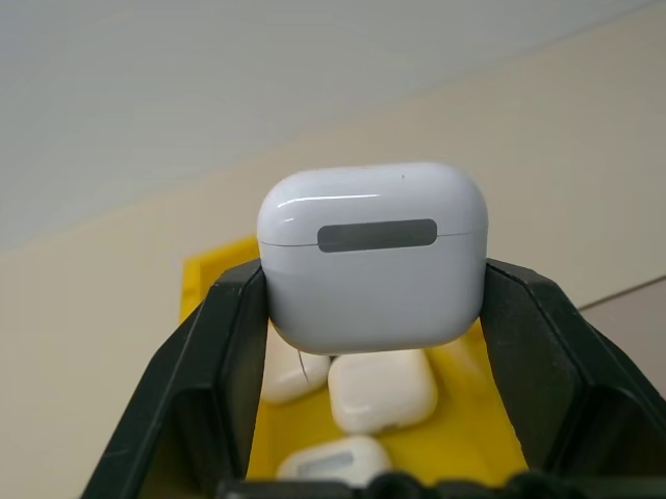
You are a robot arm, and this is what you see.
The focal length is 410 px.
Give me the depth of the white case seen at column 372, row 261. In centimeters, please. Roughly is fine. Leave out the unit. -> 8
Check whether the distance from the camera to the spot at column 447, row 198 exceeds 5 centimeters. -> yes
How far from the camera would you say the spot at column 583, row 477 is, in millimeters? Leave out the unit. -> 64
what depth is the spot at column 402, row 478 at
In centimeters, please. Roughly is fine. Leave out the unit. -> 5
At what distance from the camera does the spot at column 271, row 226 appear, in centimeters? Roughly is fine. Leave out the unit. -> 8
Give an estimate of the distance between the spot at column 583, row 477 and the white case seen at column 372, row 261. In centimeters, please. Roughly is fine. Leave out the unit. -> 5
